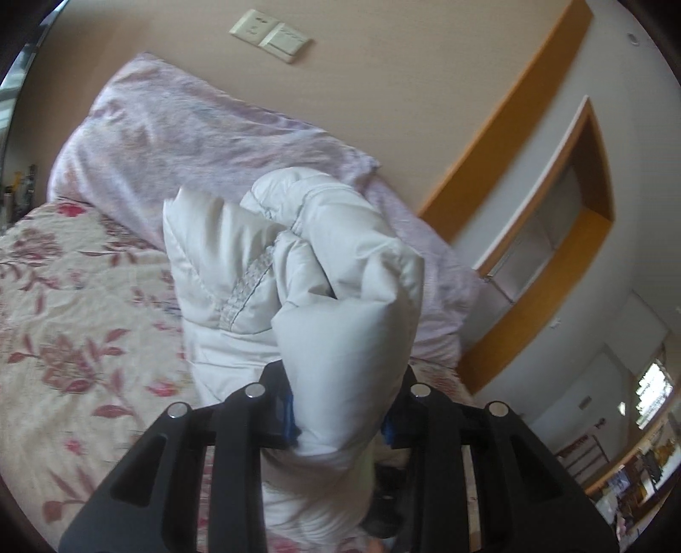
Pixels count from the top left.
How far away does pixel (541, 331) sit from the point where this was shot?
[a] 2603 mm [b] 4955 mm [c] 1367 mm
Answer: c
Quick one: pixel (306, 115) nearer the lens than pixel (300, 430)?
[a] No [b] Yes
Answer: a
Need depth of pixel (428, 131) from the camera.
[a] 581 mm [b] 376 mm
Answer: a
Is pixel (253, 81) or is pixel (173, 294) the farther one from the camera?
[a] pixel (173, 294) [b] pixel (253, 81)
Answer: b
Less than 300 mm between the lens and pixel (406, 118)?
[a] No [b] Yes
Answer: a
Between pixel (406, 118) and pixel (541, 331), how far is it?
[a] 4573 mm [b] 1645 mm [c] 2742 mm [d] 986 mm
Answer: b
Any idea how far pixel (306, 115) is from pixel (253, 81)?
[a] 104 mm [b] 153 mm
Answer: b
